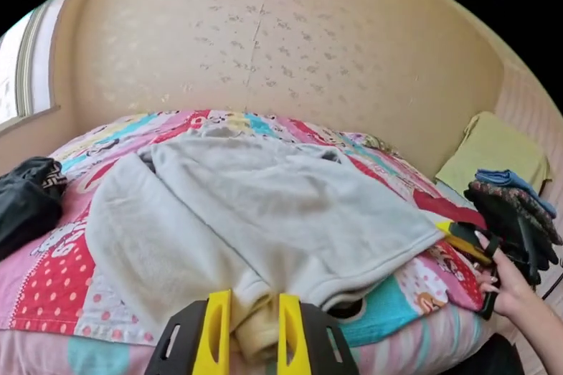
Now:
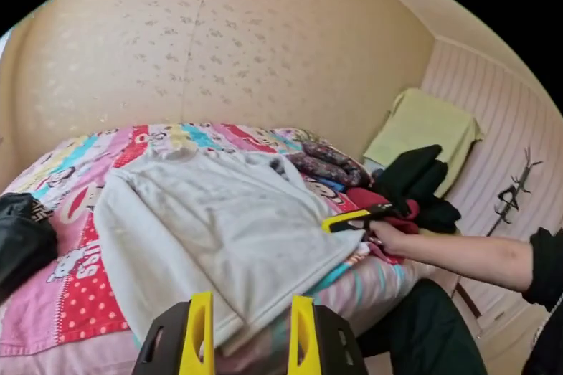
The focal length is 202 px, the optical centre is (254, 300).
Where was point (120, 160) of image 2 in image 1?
[163, 136]
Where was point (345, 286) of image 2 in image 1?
[402, 339]
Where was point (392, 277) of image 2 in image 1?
[463, 330]
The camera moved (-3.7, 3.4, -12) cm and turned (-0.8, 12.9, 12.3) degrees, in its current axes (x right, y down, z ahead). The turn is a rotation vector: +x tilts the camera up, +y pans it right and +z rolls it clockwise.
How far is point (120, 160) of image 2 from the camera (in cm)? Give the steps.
Same point in image 1: (163, 136)
Lens distortion: too large to triangulate
Estimated depth ≈ 52.6 cm
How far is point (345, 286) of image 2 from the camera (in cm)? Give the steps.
Same point in image 1: (402, 339)
Lens distortion: too large to triangulate
Estimated depth ≈ 34.3 cm
